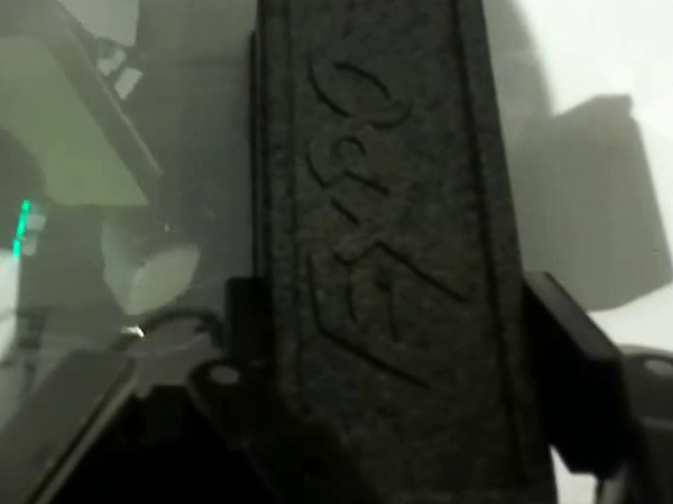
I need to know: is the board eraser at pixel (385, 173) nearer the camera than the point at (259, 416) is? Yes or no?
No.
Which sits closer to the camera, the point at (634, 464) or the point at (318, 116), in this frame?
point at (634, 464)
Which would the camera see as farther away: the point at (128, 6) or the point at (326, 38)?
point at (128, 6)
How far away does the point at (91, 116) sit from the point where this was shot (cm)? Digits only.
19.4
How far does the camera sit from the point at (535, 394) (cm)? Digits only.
15.8
